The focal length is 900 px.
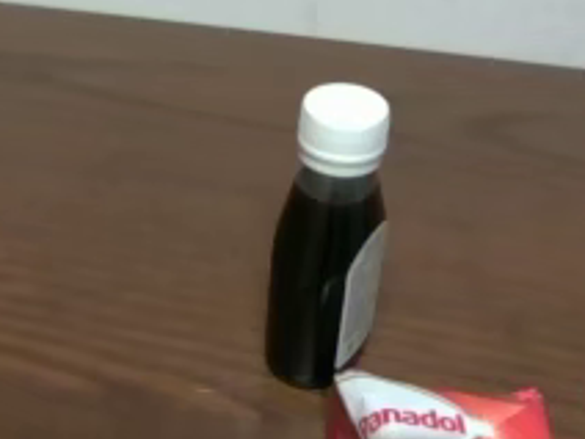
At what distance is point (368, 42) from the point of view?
61.8 cm

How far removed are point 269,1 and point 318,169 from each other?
340mm

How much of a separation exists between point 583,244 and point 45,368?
0.845 feet

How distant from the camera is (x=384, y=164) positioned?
0.488 meters

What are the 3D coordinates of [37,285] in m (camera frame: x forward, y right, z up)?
(0.383, -0.110, -0.028)

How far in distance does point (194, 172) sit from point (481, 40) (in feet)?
0.809

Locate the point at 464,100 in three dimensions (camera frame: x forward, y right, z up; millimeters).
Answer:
(555, 105, 74)

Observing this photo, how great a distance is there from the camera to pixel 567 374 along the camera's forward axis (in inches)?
14.37

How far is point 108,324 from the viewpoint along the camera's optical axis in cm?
36.7

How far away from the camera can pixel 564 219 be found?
0.455 m

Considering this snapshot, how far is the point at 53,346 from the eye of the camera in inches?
13.92

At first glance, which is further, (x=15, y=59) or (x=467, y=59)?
(x=467, y=59)

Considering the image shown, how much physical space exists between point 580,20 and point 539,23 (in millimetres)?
26

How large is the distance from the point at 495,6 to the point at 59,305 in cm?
36.3

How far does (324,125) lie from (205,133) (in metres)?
0.217

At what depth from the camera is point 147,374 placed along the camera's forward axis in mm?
345

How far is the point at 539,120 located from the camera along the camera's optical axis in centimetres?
54.1

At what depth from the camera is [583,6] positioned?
585 mm

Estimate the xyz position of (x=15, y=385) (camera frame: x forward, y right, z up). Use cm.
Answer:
(33.5, -10.5, -6.2)
